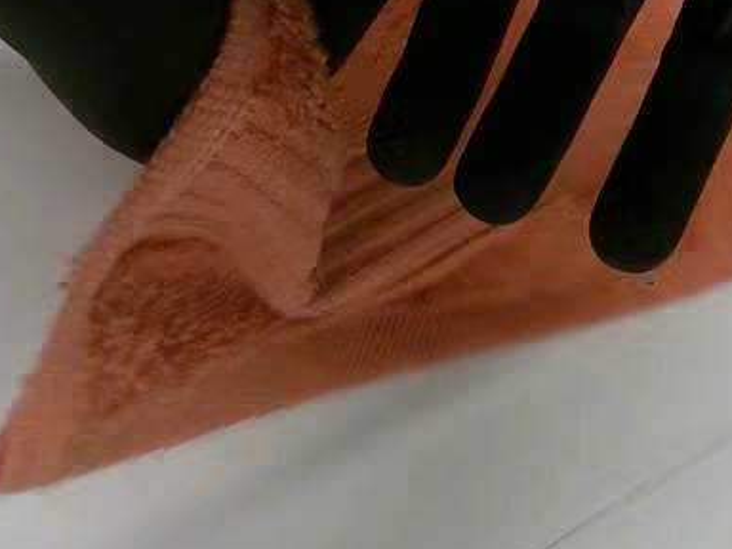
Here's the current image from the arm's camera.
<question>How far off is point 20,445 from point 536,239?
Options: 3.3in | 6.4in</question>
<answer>6.4in</answer>
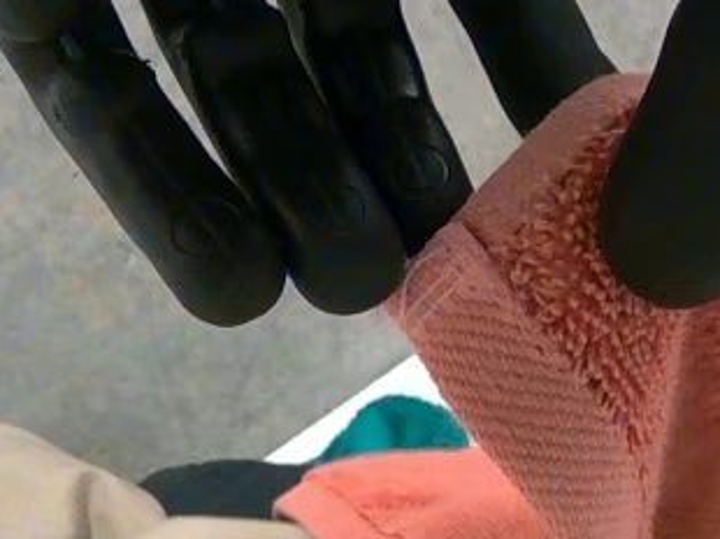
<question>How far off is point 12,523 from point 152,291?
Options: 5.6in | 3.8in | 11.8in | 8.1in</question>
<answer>11.8in</answer>
